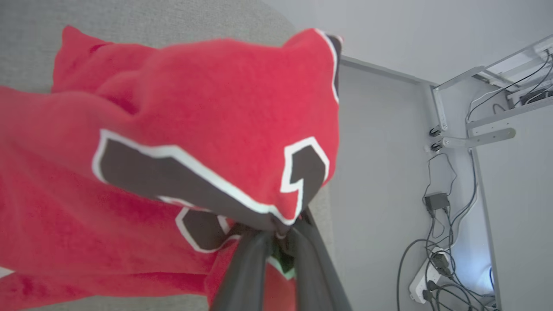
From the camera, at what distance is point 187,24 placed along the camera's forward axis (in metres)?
0.266

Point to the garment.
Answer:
(194,108)

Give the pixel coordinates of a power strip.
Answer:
(425, 277)

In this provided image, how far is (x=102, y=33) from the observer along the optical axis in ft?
0.712
